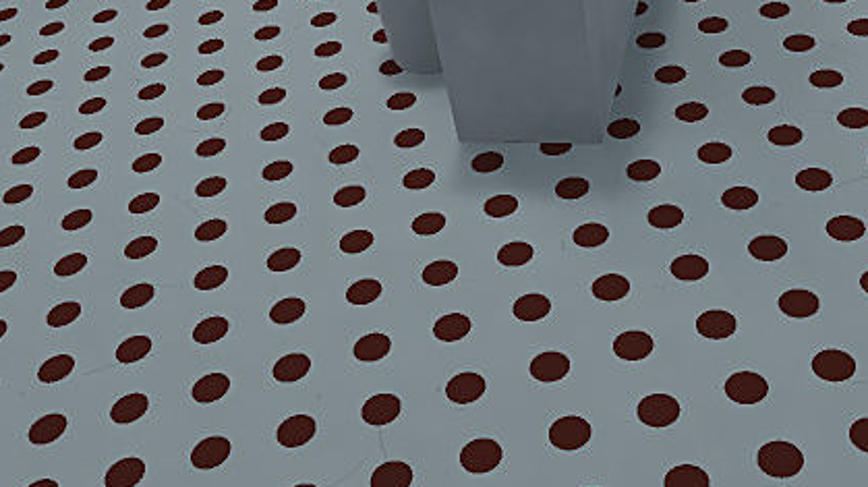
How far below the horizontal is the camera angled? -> 41°
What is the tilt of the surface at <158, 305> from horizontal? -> 0°
